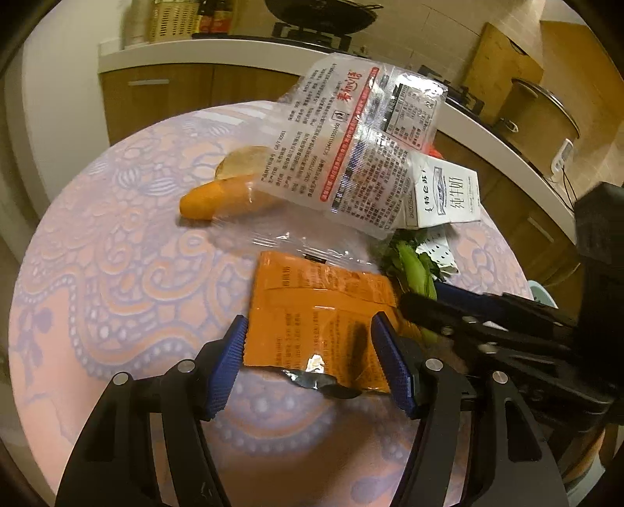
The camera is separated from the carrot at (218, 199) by 5.5 in.
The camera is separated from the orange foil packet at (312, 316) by 4.9 in.
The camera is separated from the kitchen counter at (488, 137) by 11.6 in.
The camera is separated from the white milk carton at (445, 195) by 6.6 in.
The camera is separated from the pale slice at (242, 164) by 6.0 in.
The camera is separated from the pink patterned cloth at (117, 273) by 4.6 in.
